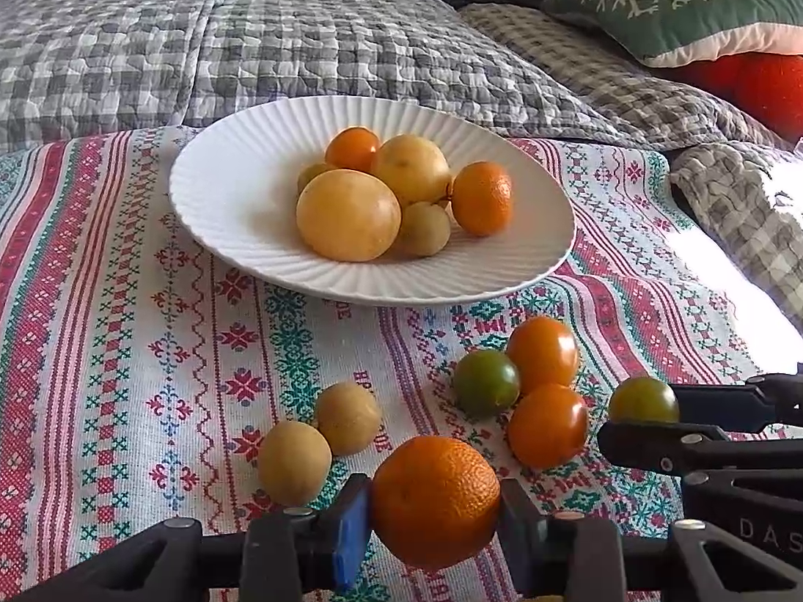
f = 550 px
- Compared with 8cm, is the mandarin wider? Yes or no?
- No.
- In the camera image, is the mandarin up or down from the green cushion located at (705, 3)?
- Down.
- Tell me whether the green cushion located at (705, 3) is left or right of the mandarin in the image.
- Right.
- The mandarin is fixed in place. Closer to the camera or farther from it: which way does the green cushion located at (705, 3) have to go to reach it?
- Closer.
